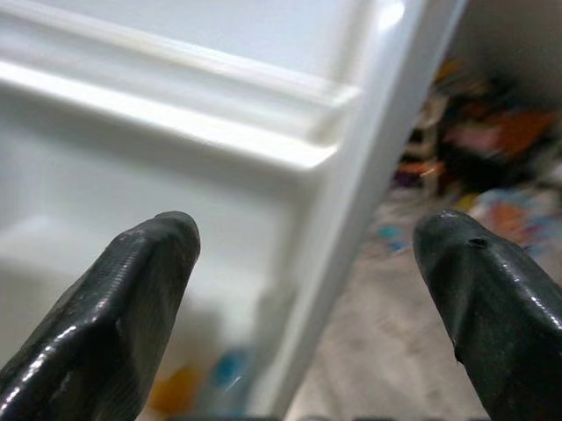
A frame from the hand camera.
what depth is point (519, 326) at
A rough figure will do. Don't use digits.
Six centimetres.
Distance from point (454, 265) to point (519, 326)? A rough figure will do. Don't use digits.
Two centimetres.
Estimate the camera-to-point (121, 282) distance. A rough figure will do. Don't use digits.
Six centimetres.
